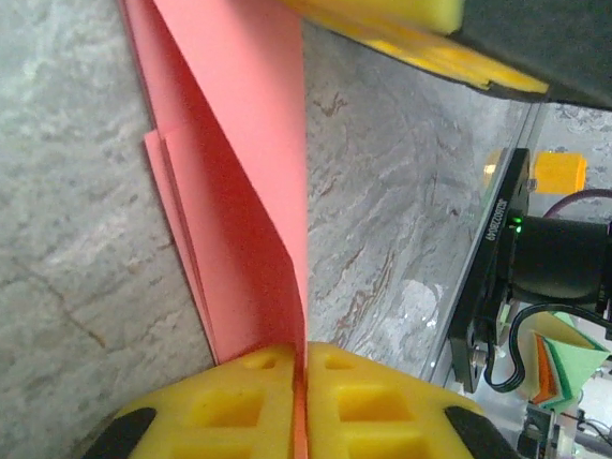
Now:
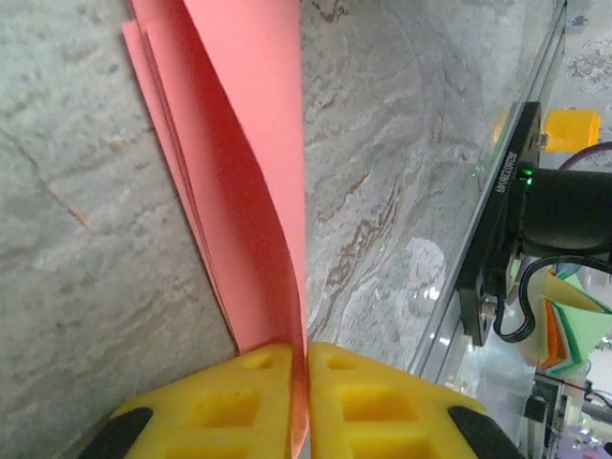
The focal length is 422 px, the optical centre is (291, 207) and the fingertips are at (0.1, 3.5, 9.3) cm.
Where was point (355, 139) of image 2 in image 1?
[351, 218]
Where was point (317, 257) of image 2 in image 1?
[314, 334]
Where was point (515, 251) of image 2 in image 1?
[505, 298]
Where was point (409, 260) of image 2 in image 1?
[402, 319]
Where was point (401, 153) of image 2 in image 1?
[395, 222]
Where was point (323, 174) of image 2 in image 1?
[321, 256]
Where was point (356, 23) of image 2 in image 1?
[354, 111]
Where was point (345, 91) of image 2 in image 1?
[343, 175]
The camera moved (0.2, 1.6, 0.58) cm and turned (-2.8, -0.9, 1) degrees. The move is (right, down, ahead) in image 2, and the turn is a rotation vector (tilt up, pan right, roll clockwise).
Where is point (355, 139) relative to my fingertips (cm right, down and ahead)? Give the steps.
Same point in image 1: (351, 218)
Lens distortion: small
With the camera's turn undone = (351, 218) rotated by (2.8, 0.9, -1) degrees = (358, 196)
Shift in y = 196 − 139 = 57 px
Pixels from centre = 196 − 207 = -11 px
Depth = (focal length × move down − pixels from centre × move ahead) / shift = (422 × 1.6 − (-11) × 0.58) / 57 = (675.2 − (-6.38)) / 57 = 681.58 / 57 = 12.0 cm
Right of the camera = (x − centre x) × depth / focal length = (355 − 291) × 12.0 / 422 = 1.8 cm
Down from the camera = (y − centre y) × depth / focal length = (139 − 207) × 12.0 / 422 = -1.9 cm
From the fingertips = (right, down, depth) − fingertips = (1.8, -1.9, 12.0) − (0.1, 3.5, 9.3) = (1.7, -5.4, 2.7) cm
Would the fingertips close on that exact spot? no
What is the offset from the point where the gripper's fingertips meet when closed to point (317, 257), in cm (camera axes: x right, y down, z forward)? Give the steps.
Same point in image 1: (314, 334)
Lens distortion: small
With the camera's turn undone = (314, 334) rotated by (2.8, 0.9, -1) degrees = (322, 311)
Shift in y = 311 − 257 = 54 px
Pixels from centre = 311 − 207 = 104 px
Depth = (focal length × move down − pixels from centre × move ahead) / shift = (422 × 1.6 − 104 × 0.58) / 54 = (675.2 − 60.32) / 54 = 614.88 / 54 = 11.4 cm
Right of the camera = (x − centre x) × depth / focal length = (317 − 291) × 11.4 / 422 = 0.7 cm
Down from the camera = (y − centre y) × depth / focal length = (257 − 207) × 11.4 / 422 = 1.4 cm
From the fingertips = (right, down, depth) − fingertips = (0.7, 1.4, 11.4) − (0.1, 3.5, 9.3) = (0.6, -2.1, 2.1) cm
Would the fingertips close on that exact spot? no
